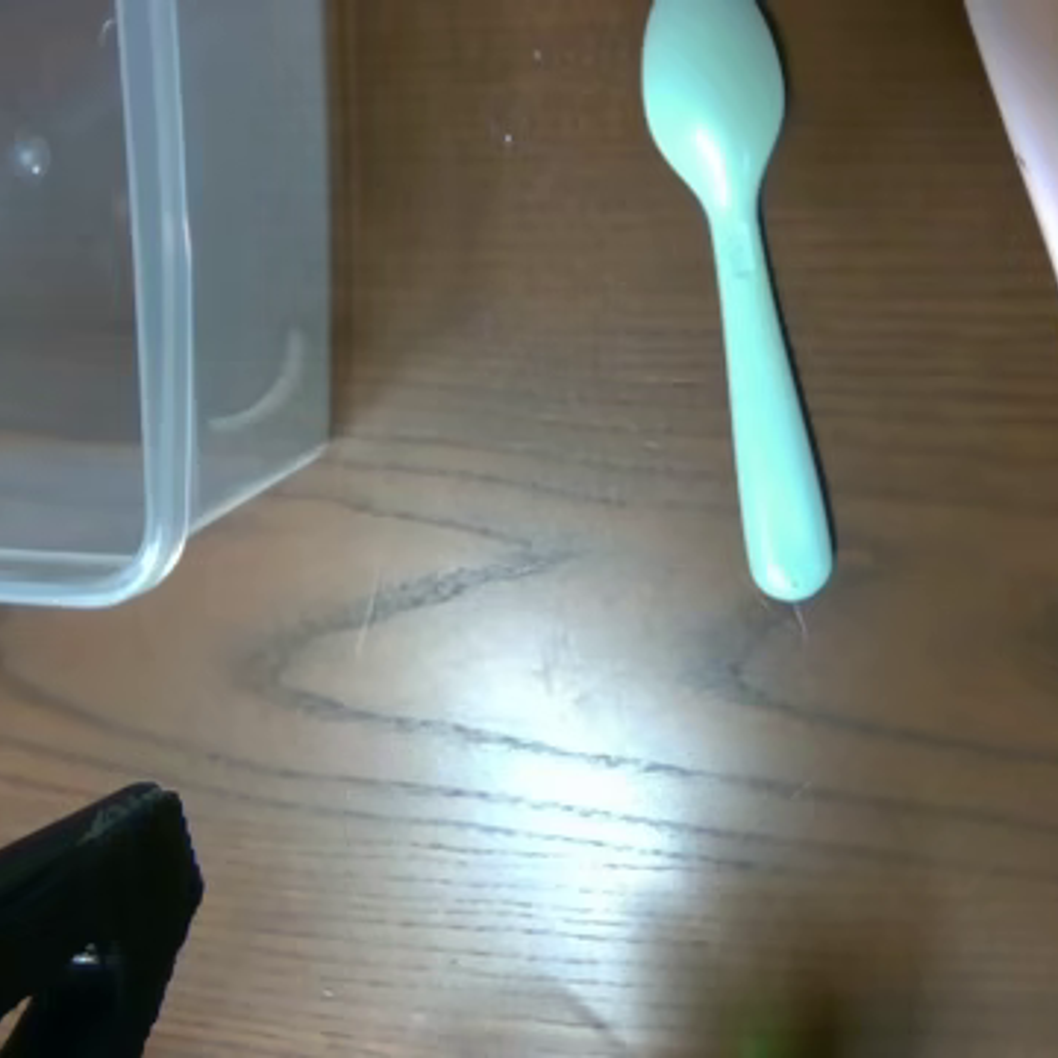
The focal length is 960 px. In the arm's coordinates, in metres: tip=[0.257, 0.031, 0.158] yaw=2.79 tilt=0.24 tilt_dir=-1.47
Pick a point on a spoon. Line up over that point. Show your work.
Spoon: pixel (715, 69)
Spot straight below the gripper: (688, 522)
Error right in the image ≈ 0.005 m
Error up in the image ≈ 0.114 m
Image right, in the arm's axes = (cos(yaw), sin(yaw)) = (cos(2.79), sin(2.79)) = (-0.939, 0.344)
Image up, in the arm's axes = (-sin(yaw), cos(yaw)) = (-0.344, -0.939)
Move = error right × image right + error up × image up = 0.005 × (-0.939, 0.344) + 0.114 × (-0.344, -0.939) = (-0.044, -0.105) m
New position = tip + move = (0.257, 0.031) + (-0.044, -0.105) = (0.213, -0.074) m
Distance to move = √((-0.044)² + (-0.105)²) = 0.114 m
Lined up already (within 0.02 m)? 0.114 ≥ 0.02, so no
